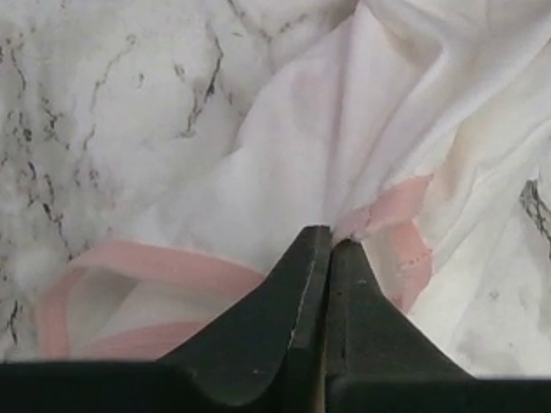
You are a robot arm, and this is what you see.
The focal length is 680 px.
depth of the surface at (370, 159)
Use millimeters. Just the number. 159
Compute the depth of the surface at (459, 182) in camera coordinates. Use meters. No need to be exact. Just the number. 0.16
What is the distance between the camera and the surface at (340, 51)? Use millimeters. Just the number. 179
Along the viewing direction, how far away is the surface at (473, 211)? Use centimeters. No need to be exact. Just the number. 16
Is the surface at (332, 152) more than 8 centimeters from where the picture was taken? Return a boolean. True
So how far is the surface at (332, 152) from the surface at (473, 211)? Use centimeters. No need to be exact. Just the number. 4
